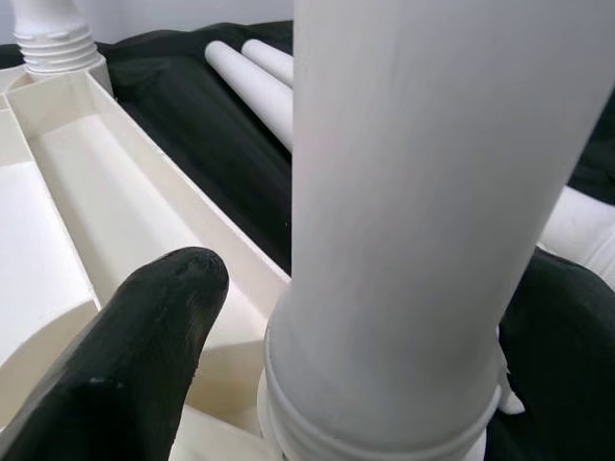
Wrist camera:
### Say the depth of the surface at (291, 346). No need to be exact. Tell me briefly.
The surface at (291, 346) sits 3 in from the camera.

### Say the depth of the surface at (401, 387). No need to be exact. Tell me briefly.
The surface at (401, 387) sits 3 in from the camera.

### Say the depth of the surface at (362, 415). No need to be exact. Tell me briefly.
The surface at (362, 415) sits 3 in from the camera.

